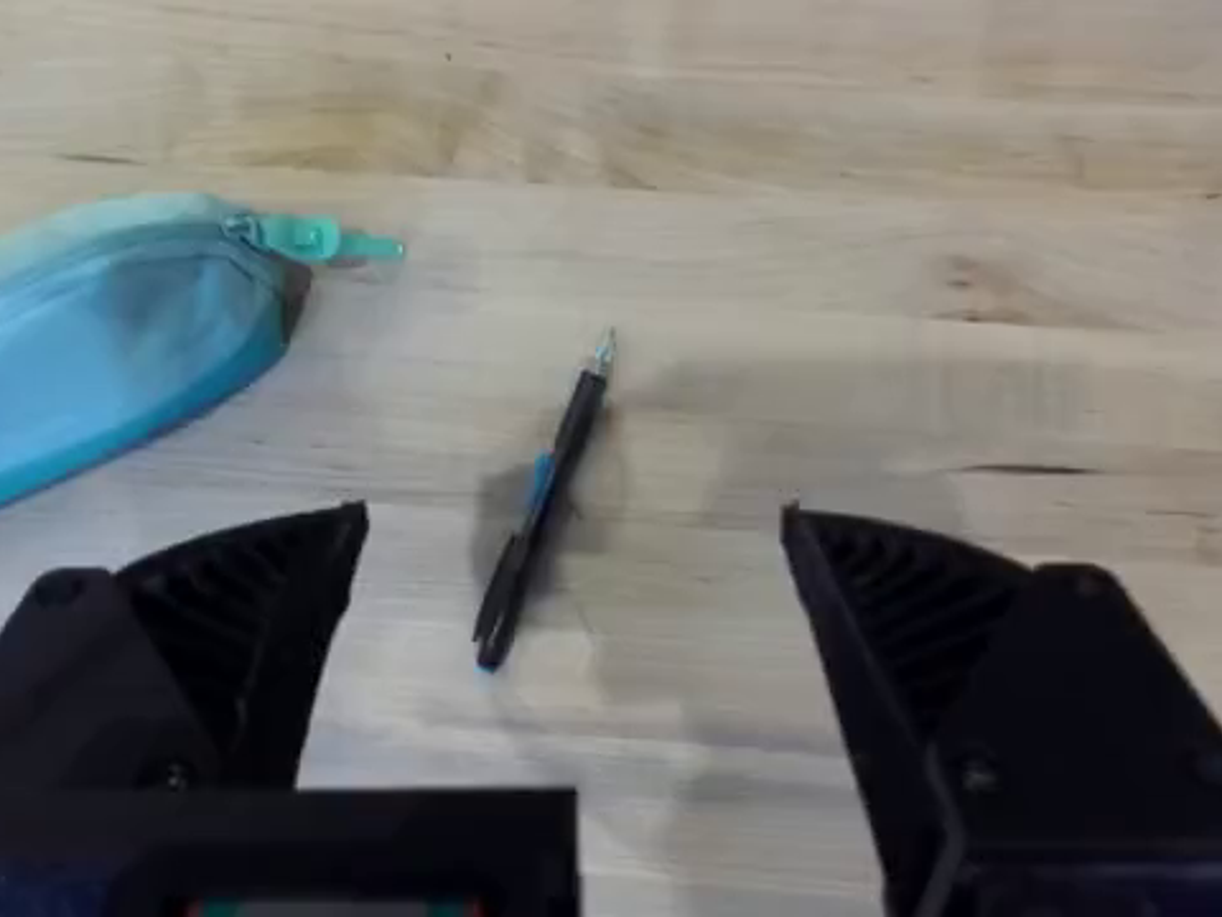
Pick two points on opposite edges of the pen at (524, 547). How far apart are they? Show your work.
Actual size: about 14.6 cm
Opposite edges: (480, 665), (608, 330)
Size in the image = sqrt((608 - 480)^2 + (665 - 330)^2) = 359 px
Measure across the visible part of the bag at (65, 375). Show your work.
Actual size: about 9.3 cm
Opposite edges: (3, 241), (104, 458)
Size in the image = sqrt((104 - 3)^2 + (458 - 241)^2) = 239 px
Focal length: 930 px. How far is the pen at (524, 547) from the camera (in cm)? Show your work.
Distance = focal length * actual size / size in the image = 930 * 14.6 / 359 = 37.8 cm
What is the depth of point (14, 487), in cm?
37.5
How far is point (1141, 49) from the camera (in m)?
0.374
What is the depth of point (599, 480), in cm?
38.4
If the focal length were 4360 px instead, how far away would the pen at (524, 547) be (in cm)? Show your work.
Distance = focal length * actual size / size in the image = 4360 * 14.6 / 359 = 177.3 cm
